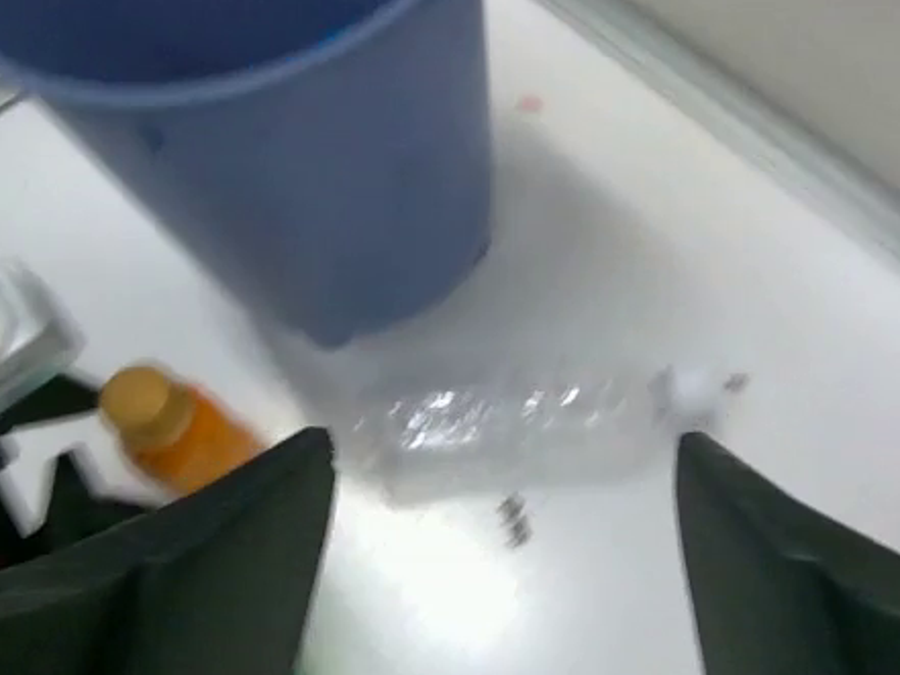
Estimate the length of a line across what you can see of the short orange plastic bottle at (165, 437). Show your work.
Physical size ~ 5.2 cm
Endpoints: (139, 468), (203, 394)
Size in pixels = sqrt((203 - 139)**2 + (468 - 394)**2) = 98 px
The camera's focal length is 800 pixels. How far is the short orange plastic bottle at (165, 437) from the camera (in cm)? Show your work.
Distance = focal length * physical size / size in pixels = 800 * 5.2 / 98 = 42.4 cm
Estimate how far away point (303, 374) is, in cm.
54.2
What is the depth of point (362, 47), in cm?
30.4
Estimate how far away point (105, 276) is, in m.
0.585
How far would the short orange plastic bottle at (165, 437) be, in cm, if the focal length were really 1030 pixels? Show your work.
Distance = focal length * physical size / size in pixels = 1030 * 5.2 / 98 = 54.7 cm
